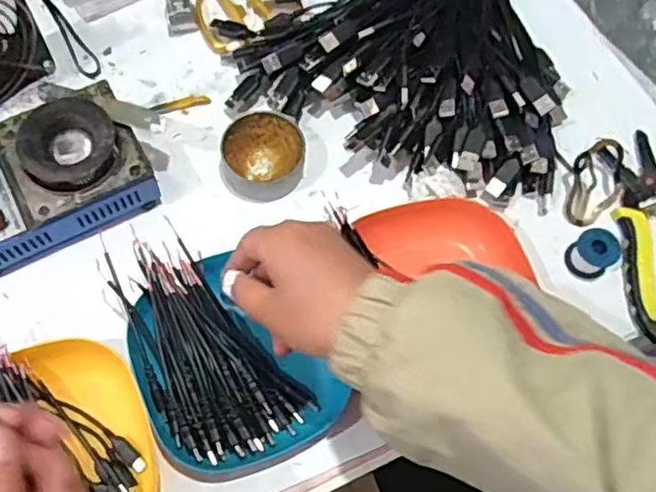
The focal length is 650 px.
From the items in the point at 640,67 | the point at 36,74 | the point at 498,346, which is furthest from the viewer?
the point at 640,67

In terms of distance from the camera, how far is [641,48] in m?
0.979

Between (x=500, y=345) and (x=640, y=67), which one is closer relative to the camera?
(x=500, y=345)

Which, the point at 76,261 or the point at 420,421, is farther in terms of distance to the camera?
the point at 76,261

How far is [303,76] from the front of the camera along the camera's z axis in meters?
0.514

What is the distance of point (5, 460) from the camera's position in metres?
0.256

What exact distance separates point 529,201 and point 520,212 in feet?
0.035

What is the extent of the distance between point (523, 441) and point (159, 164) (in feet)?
1.125

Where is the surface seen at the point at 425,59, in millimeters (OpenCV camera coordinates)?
(73, -142, 514)

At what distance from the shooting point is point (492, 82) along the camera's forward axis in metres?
0.512

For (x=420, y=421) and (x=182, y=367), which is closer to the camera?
(x=420, y=421)

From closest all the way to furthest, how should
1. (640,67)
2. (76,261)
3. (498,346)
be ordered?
1. (498,346)
2. (76,261)
3. (640,67)

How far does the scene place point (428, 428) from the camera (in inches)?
12.46

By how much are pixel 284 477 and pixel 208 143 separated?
0.264 meters

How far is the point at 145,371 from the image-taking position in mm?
417

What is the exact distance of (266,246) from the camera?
1.220ft

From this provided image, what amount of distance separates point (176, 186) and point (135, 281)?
103 millimetres

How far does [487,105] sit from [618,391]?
0.834 feet

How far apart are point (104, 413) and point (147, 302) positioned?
0.264 ft

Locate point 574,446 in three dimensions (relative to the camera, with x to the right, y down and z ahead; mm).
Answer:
(108, 90, 295)

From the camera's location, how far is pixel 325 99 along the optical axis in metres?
0.537

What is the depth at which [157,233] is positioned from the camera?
0.439 m

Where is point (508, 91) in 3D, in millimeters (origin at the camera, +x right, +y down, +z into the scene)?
(133, -115, 507)
